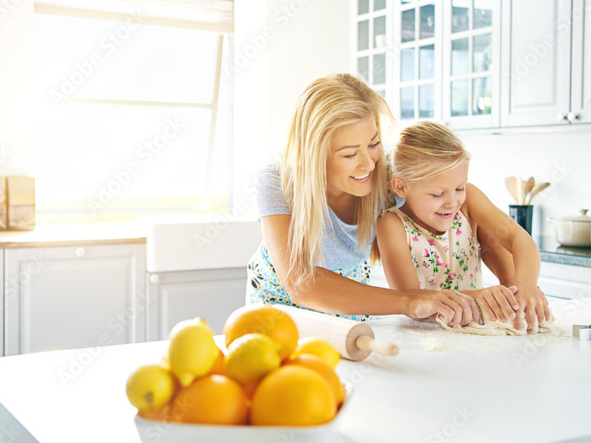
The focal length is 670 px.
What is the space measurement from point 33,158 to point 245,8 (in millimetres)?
1501

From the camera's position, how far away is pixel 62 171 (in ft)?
26.7

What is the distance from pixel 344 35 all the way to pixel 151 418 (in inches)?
146

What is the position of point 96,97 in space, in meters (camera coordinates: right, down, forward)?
(-1.18, -0.74, 4.02)

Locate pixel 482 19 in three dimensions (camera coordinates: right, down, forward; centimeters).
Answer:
(84, -90, 295)

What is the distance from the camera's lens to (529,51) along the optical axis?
273 centimetres

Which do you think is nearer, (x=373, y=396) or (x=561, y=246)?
(x=373, y=396)

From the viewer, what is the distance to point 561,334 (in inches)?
50.3

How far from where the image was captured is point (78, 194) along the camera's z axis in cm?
1240

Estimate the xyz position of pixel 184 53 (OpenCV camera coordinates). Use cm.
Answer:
(-139, -210, 842)

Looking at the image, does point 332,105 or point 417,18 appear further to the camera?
point 417,18

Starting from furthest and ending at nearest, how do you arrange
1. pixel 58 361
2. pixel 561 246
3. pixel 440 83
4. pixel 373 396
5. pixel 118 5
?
pixel 118 5, pixel 440 83, pixel 561 246, pixel 58 361, pixel 373 396

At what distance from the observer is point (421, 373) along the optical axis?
1.02m

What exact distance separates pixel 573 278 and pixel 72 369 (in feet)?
6.43

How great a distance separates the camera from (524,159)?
3.20 meters

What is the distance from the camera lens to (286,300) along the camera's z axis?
1.62 m

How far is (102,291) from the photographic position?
10.0 feet

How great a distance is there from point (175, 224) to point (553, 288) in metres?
1.65

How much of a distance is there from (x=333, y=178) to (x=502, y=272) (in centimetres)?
59

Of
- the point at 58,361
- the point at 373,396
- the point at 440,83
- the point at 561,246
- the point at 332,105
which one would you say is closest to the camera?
the point at 373,396

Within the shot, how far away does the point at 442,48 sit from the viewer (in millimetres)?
3144

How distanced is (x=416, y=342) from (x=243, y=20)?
3.21m
